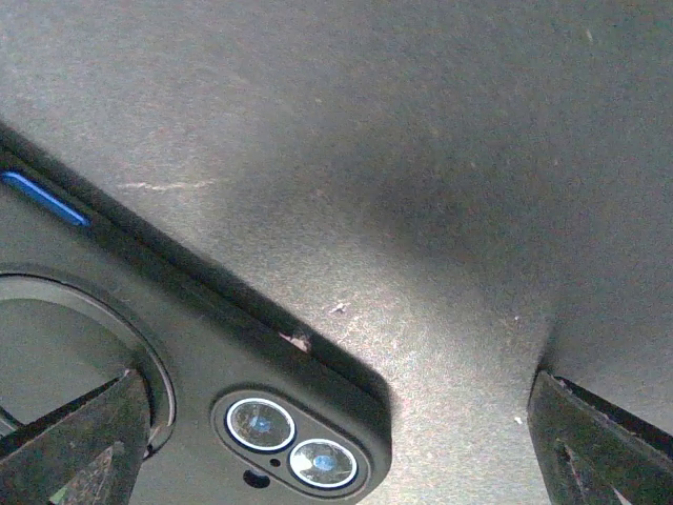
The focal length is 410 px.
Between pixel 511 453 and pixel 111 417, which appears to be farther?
pixel 511 453

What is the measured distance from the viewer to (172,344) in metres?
0.092

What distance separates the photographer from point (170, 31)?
0.076m

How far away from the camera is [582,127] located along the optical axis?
0.241 ft

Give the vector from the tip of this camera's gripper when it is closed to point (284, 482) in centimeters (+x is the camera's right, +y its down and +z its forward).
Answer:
(-1.4, 2.3, 0.7)

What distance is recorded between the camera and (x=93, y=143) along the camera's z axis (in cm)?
8.6

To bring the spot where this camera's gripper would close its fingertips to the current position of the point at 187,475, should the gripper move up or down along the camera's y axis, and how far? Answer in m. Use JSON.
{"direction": "down", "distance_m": 0.026}

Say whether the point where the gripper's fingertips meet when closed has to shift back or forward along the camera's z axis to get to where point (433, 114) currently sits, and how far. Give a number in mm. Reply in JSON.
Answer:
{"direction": "back", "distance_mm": 20}

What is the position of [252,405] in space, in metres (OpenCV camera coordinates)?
(-0.019, 0.034, 0.093)

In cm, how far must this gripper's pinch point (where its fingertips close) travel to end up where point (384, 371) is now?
1.3

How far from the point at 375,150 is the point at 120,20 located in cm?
5.3

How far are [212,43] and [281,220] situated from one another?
0.117 ft

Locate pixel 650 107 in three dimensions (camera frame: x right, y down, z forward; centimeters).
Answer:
(5.4, -2.6, 7.1)

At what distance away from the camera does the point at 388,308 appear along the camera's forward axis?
0.306ft

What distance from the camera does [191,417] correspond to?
3.94 inches

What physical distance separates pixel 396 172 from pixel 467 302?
0.107 feet

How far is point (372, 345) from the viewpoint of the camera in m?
0.097

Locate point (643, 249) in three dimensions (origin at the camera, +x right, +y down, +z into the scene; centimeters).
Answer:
(6.0, -0.1, 8.1)

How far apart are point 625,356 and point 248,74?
0.325ft

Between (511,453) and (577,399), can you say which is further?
(511,453)

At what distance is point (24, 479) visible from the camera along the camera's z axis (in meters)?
0.059

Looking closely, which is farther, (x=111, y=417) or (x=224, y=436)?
(x=224, y=436)

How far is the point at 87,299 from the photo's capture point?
9.0 cm

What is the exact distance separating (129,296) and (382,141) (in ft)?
0.203

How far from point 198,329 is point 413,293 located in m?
0.047
